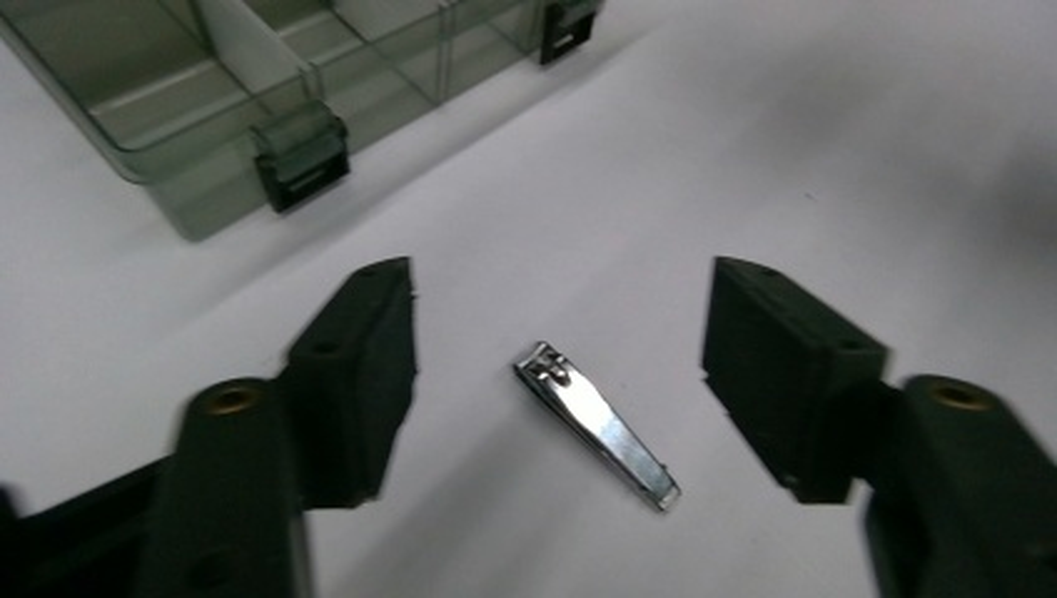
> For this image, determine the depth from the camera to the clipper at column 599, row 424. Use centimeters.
15
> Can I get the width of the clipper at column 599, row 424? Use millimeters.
11
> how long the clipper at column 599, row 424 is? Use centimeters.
6
